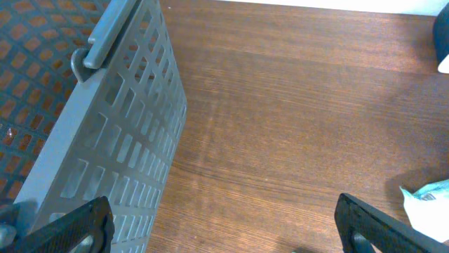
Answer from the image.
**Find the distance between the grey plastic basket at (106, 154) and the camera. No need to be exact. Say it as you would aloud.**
nineteen centimetres

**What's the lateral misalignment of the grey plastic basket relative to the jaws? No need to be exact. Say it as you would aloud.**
left ten centimetres

